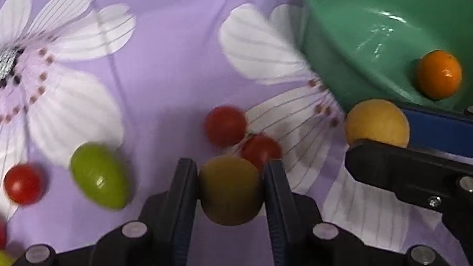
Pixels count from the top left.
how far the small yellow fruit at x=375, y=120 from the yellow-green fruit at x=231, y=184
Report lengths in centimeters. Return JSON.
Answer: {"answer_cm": 5.8}
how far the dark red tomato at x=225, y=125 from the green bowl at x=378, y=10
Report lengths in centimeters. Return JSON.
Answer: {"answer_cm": 22.0}
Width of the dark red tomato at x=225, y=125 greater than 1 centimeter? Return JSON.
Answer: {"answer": true}
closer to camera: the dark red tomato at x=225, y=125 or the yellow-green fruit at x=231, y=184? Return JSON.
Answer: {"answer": "yellow-green fruit"}
